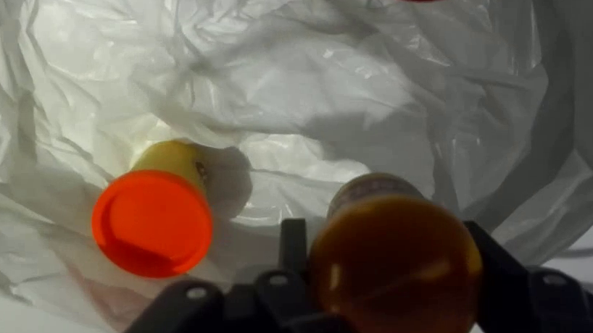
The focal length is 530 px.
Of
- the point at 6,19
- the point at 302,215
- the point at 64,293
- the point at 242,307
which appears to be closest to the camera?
the point at 242,307

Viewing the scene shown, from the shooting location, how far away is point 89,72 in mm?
243

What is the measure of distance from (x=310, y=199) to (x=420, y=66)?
0.084 m

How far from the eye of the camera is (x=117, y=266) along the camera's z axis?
22.1 centimetres

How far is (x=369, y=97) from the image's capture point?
0.237m

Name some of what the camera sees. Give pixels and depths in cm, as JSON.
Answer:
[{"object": "round orange cup", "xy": [398, 292], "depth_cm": 13.4}]

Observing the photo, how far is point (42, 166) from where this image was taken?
25.4 centimetres

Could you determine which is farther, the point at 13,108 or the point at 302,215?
the point at 302,215

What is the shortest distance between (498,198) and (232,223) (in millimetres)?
130

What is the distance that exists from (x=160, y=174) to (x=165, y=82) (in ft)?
0.150

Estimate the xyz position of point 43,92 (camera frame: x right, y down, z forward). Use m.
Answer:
(-0.118, -0.035, 0.247)

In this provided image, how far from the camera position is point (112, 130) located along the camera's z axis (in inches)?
10.07

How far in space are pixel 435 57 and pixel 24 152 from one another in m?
0.193

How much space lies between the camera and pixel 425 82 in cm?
23.7

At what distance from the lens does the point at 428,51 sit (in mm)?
236

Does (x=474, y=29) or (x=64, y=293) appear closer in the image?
(x=64, y=293)

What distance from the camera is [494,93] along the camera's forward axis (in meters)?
0.241

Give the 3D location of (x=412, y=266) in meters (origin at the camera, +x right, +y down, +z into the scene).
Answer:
(0.029, 0.025, 0.134)
